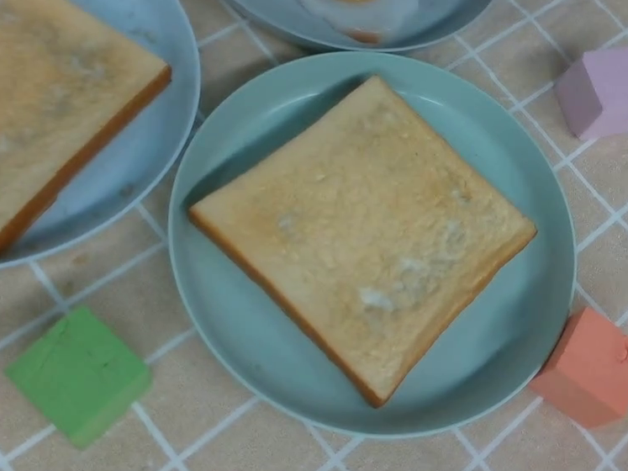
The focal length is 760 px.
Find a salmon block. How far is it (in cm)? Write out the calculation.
Location: (592, 379)
Edges: (566, 416), (620, 329)
Size in pixels = √((620 − 566)² + (416 − 329)²) = 102 px
Actual size ≈ 4.6 cm
Distance = focal length × actual size ÷ size in pixels = 760 × 4.6 ÷ 102 = 34.3 cm
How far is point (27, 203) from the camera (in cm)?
30.9
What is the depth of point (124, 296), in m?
0.318
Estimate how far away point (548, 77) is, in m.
0.427
